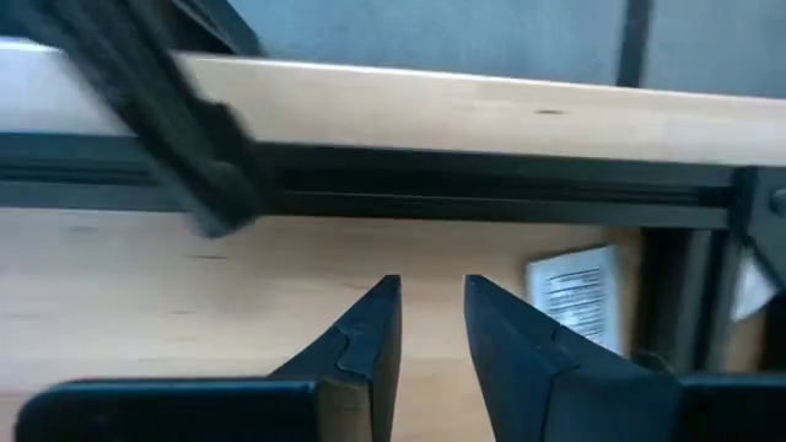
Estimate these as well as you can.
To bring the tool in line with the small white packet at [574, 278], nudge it right.
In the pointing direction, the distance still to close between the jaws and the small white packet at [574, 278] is 1.4 in.
